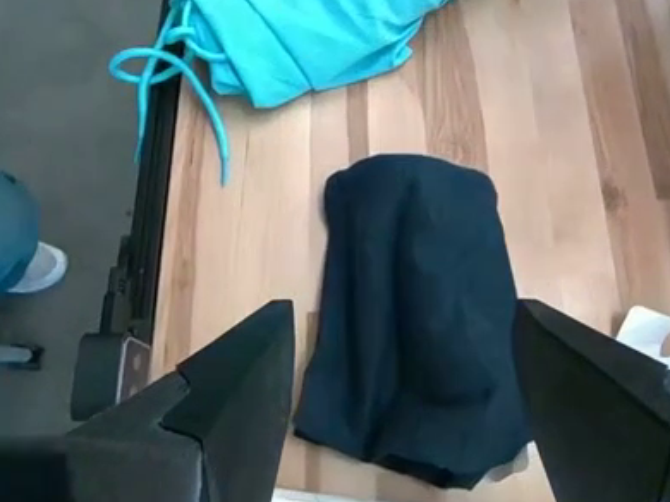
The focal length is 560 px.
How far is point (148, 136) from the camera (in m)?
0.404
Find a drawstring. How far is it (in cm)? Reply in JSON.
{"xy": [177, 31], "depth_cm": 38.3}
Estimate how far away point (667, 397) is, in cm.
6.6
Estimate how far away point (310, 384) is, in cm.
34.4
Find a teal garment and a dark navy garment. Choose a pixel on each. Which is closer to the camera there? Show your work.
Teal garment: pixel (299, 12), depth ≈ 39.4 cm
Dark navy garment: pixel (411, 404), depth ≈ 31.5 cm
Comparison: 31.5 < 39.4
Closer: dark navy garment
